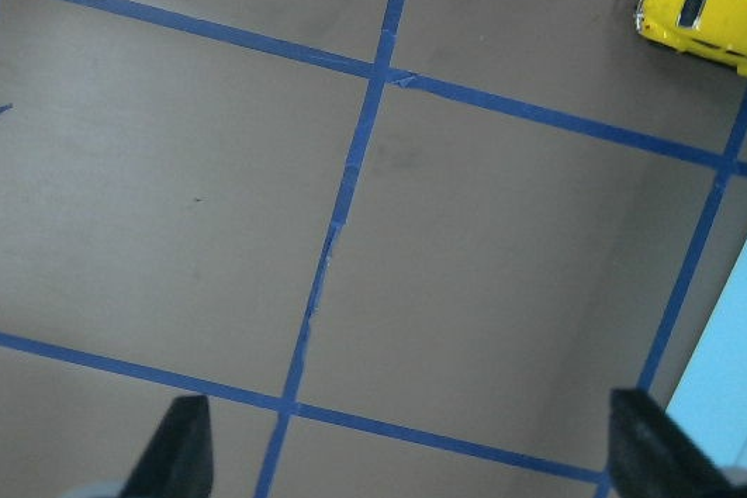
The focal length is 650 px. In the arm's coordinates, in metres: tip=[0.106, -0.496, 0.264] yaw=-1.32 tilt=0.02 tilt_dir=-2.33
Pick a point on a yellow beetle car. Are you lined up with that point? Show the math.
Yellow beetle car: at (690, 11)
Where the gripper would land: (371, 204)
Gap right in the picture ≈ 0.184 m
Gap up in the picture ≈ 0.115 m
Picture right, in the arm's axes = (cos(yaw), sin(yaw)) = (cos(-1.32), sin(-1.32)) = (0.248, -0.969)
Picture up, in the arm's axes = (-sin(yaw), cos(yaw)) = (0.969, 0.248)
Move = gap right × picture right + gap up × picture up = 0.184 × (0.248, -0.969) + 0.115 × (0.969, 0.248) = (0.157, -0.150) m
Goal = tip + move = (0.106, -0.496) + (0.157, -0.150) = (0.263, -0.646) m
Distance to move = √(0.157² + (-0.150)²) = 0.217 m
Lined up (within 0.02 m)? 0.217 ≥ 0.02, so no
